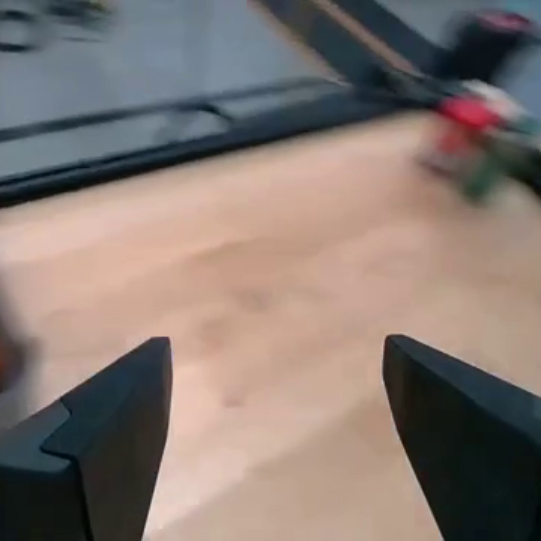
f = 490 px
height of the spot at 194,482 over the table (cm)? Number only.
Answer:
0.0
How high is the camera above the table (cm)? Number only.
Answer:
34.5
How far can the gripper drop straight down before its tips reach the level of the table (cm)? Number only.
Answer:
25.1
